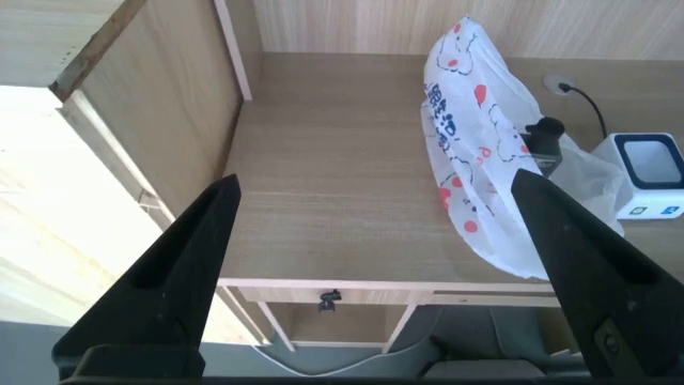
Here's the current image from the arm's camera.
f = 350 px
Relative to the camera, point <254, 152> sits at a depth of 22.1 inches.
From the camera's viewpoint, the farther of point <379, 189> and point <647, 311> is point <379, 189>.
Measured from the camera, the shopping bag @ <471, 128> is 17.5 inches away.
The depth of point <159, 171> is 15.8 inches.
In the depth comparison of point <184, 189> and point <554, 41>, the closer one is point <184, 189>.
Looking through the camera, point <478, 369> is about 40.5 inches away.
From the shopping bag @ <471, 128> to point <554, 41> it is 15.5 inches.
